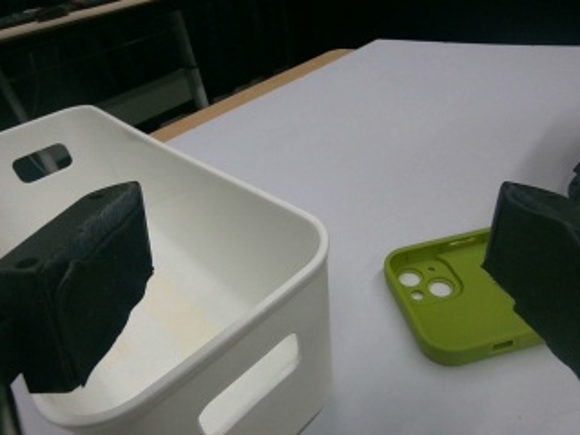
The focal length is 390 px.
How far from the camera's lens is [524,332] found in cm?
18.5

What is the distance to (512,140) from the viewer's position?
13.85 inches

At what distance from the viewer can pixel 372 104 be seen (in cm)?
46.5

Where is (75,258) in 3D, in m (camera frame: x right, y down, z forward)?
(-0.039, 0.007, 0.070)

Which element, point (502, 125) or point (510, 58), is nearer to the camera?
point (502, 125)

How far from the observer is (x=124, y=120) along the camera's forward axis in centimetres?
180.0

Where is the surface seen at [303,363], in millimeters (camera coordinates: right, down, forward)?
(5, 54, 146)

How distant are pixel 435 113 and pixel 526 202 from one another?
373 millimetres

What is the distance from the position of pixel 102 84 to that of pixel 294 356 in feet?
7.04

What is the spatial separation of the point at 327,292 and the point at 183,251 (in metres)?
0.16

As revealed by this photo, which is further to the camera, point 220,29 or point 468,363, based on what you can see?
point 220,29

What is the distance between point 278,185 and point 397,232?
12.1 cm

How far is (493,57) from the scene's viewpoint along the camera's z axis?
525mm

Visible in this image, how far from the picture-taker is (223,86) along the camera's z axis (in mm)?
2472

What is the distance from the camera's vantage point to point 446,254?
0.810ft

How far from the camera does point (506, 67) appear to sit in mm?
487

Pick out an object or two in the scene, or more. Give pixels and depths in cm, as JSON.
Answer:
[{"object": "case", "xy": [461, 299], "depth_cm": 21.9}, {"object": "bin", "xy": [180, 272], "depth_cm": 27.1}]

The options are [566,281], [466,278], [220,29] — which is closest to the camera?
[566,281]
